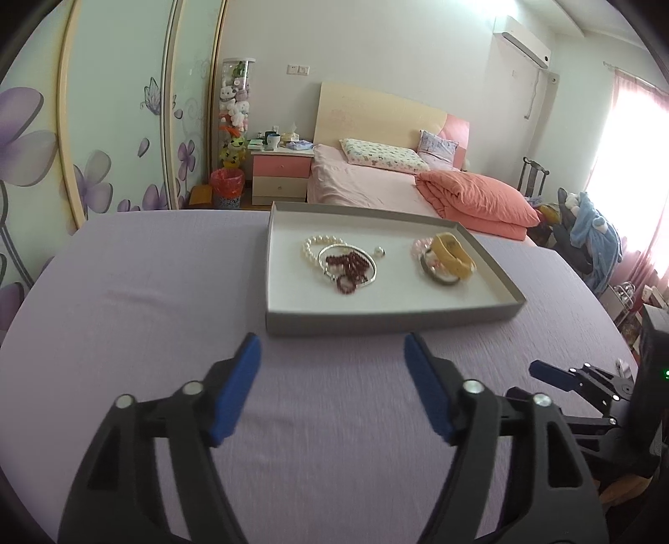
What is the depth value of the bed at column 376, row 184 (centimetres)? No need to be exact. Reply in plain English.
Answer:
The bed at column 376, row 184 lies at roughly 146 cm from the camera.
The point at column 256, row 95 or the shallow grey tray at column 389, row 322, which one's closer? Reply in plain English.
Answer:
Looking at the shallow grey tray at column 389, row 322 and the point at column 256, row 95, the camera sits closer to the shallow grey tray at column 389, row 322.
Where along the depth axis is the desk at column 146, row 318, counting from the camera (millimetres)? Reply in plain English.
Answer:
Along the camera's viewing axis, the desk at column 146, row 318 is 204 mm out.
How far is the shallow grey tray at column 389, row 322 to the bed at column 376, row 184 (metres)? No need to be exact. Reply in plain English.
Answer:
Going straight from the shallow grey tray at column 389, row 322 to the bed at column 376, row 184 covers 1.37 m.
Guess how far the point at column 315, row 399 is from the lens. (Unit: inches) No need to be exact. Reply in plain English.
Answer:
The point at column 315, row 399 appears at a camera distance of 7 in.
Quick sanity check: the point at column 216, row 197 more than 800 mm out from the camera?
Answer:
yes
